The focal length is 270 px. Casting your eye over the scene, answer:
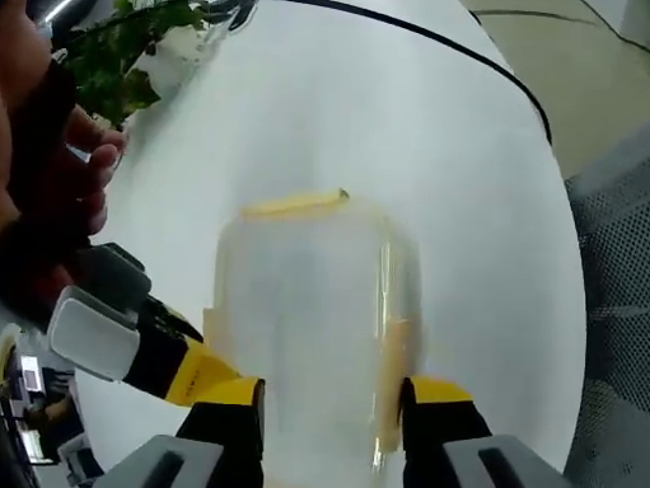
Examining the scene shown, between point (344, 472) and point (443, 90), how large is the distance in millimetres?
338

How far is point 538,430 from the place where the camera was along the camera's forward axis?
10.6 cm

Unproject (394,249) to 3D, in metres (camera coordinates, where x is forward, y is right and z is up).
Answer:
(0.187, 0.049, -0.004)

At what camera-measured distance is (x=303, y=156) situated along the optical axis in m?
0.245

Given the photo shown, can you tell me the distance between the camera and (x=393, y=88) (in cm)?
21.6

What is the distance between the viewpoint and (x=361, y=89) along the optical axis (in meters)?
0.233

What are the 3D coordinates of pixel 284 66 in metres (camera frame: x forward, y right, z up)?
(0.302, -0.059, 0.237)

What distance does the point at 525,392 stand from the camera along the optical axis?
121 millimetres

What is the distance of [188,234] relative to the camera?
30.7 centimetres

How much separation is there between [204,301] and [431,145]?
268 millimetres

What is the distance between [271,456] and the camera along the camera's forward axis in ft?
0.640

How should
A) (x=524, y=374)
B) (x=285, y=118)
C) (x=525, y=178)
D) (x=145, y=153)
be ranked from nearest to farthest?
(x=524, y=374) → (x=525, y=178) → (x=285, y=118) → (x=145, y=153)

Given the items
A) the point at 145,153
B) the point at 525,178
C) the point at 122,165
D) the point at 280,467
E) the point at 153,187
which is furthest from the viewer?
the point at 122,165

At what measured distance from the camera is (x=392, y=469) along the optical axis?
14.7 centimetres

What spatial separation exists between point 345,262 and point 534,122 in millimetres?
196

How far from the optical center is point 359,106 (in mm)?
229

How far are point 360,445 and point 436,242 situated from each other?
16.5 cm

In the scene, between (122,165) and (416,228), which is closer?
(416,228)

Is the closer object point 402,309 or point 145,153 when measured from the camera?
point 402,309

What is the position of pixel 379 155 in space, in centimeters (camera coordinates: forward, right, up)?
(20.8, 4.3, 7.2)

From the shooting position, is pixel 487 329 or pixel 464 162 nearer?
pixel 487 329

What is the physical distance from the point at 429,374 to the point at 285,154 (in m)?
0.230

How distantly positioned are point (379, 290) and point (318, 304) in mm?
50
